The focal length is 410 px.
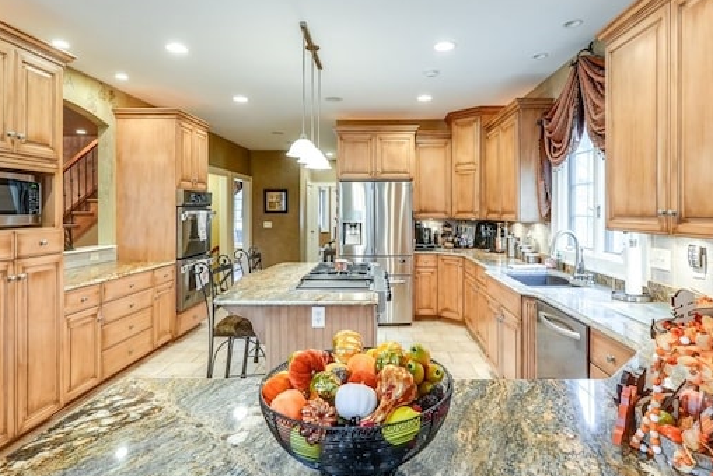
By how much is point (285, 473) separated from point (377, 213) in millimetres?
4409

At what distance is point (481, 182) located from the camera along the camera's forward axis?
16.4 feet

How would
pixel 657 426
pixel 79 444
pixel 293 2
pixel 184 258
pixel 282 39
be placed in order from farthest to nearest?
pixel 184 258 > pixel 282 39 > pixel 293 2 > pixel 79 444 > pixel 657 426

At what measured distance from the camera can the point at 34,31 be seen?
3018 mm

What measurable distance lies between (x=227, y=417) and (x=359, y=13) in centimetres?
250

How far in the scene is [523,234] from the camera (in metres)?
4.57

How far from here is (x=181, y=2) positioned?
8.28 feet

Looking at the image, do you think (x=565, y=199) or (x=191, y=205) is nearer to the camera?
(x=565, y=199)

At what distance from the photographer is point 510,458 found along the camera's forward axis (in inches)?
35.1

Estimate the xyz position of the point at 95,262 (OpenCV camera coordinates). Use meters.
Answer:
(-2.56, 0.23, 4.18)

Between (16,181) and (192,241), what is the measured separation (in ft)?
7.18

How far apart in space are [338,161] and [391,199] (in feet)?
2.80

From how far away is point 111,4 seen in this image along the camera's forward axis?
259 centimetres

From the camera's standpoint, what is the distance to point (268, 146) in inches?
317

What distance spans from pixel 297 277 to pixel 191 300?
2.07 m

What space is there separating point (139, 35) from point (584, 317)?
3.51 metres

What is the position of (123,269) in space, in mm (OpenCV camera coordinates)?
(-2143, 278, 3907)

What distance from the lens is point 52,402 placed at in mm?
2896

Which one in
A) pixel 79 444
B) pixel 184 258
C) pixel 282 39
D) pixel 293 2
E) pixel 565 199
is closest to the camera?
pixel 79 444

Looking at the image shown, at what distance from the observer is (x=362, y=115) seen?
5473 millimetres

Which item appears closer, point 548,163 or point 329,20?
point 329,20

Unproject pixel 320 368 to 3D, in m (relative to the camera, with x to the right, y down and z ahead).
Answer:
(-0.07, 0.27, 0.85)

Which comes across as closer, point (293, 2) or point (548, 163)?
point (293, 2)
